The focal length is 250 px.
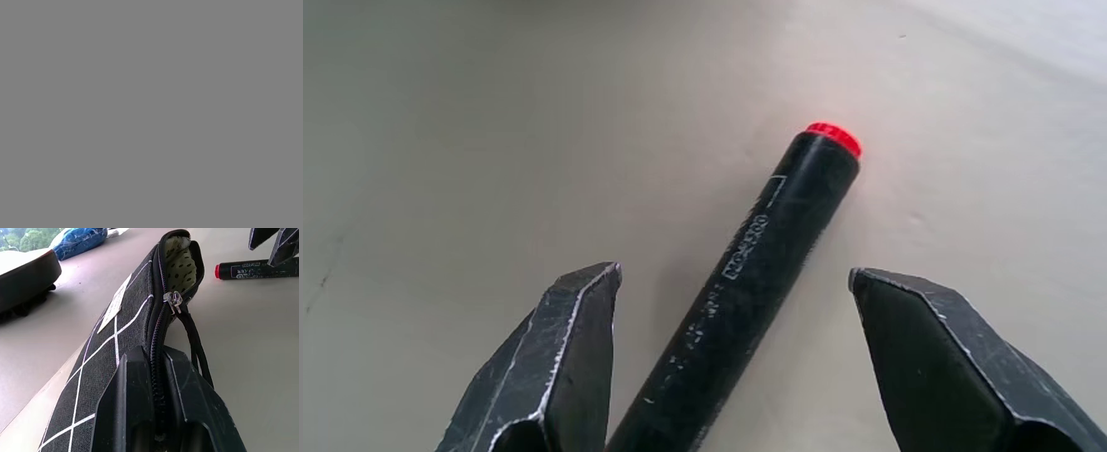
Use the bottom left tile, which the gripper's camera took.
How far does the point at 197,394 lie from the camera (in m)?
0.07

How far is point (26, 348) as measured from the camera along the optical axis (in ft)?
0.94

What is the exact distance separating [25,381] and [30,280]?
182mm

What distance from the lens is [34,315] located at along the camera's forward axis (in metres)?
0.36

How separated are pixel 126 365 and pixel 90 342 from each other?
3.69 inches

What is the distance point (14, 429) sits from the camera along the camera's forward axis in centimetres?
18.6

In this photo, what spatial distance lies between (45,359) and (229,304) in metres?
0.20

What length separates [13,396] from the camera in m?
0.22

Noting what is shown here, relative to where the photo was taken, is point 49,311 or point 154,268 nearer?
point 154,268

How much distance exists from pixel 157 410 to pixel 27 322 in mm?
339

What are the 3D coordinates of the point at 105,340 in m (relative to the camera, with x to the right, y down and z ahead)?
(-0.026, 0.000, 0.142)

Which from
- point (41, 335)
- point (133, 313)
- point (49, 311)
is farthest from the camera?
point (49, 311)

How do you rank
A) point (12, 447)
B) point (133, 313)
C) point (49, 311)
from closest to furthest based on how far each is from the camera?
point (133, 313) → point (12, 447) → point (49, 311)

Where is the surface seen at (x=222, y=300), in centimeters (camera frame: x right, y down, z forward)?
(7.2, -4.0, 25.3)

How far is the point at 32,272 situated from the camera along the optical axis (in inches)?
13.88

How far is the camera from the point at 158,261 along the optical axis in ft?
0.46

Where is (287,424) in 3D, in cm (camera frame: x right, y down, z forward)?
(7.5, 4.6, 13.9)

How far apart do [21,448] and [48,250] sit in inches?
12.43

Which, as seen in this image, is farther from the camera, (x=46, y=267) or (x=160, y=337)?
(x=46, y=267)

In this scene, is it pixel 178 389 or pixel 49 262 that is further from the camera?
pixel 49 262

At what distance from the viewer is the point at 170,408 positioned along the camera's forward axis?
69mm

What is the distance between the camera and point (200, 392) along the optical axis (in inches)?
2.68
